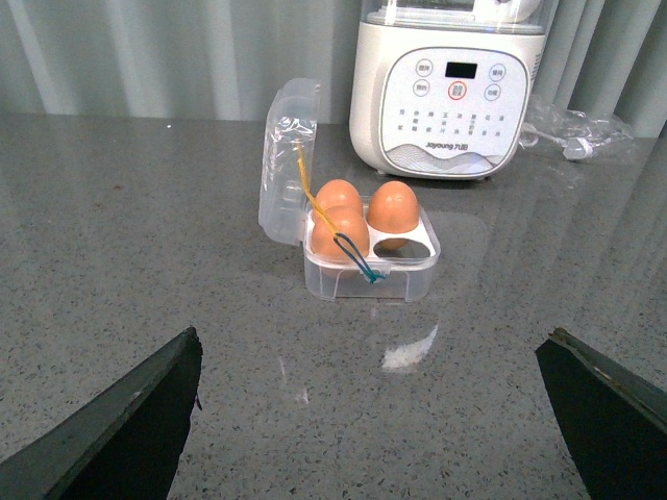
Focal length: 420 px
Distance from the fingertips to the box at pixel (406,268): 20 cm.
